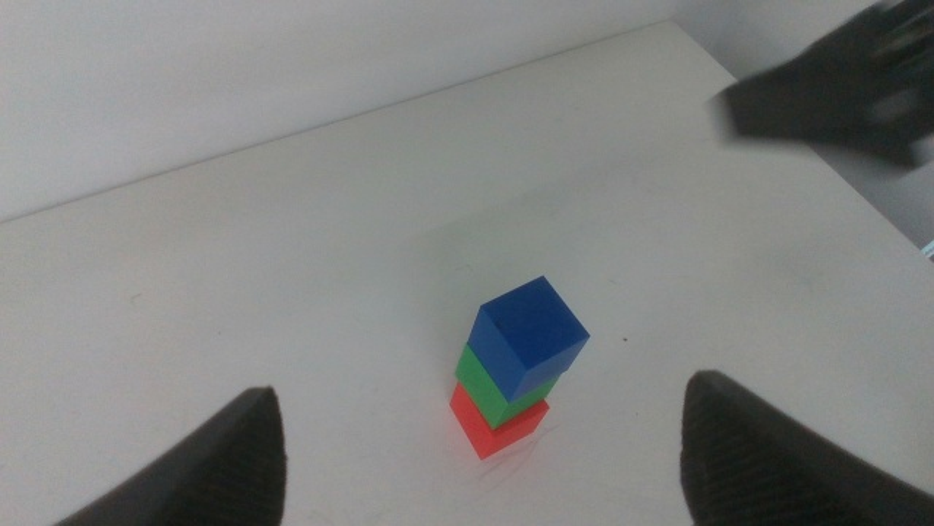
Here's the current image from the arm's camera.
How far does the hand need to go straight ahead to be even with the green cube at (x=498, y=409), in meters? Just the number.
0.270

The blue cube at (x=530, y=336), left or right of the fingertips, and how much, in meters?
0.034 right

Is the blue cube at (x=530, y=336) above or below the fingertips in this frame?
above

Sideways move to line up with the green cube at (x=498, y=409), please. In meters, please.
0.017 right

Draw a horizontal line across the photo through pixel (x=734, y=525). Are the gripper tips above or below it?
above

